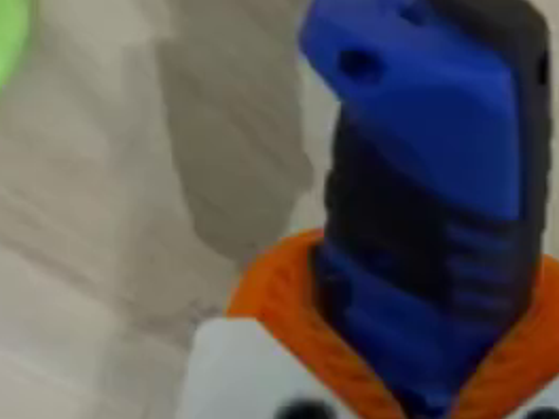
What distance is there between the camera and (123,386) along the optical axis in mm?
358

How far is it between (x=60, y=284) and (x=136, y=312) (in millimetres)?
33

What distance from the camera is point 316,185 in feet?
1.059

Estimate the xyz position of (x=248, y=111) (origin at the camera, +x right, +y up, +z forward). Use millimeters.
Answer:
(-11, 37, 297)

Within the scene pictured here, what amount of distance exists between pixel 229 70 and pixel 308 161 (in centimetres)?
5.1

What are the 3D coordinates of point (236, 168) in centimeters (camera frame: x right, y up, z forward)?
(-1.6, 1.6, 30.9)

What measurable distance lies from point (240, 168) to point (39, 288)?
9.1 cm

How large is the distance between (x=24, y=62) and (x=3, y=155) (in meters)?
0.036

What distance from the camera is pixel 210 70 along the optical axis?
28.5 cm

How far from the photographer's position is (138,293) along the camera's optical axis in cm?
33.2

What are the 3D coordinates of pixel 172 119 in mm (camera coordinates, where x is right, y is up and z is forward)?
(-38, 33, 292)

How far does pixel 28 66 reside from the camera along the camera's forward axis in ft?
0.889

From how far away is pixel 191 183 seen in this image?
0.308m

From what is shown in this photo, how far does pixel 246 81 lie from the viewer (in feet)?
0.954

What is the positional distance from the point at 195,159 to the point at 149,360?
103 mm

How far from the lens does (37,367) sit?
341 millimetres

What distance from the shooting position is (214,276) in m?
0.336

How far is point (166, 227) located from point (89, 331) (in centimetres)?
5.8
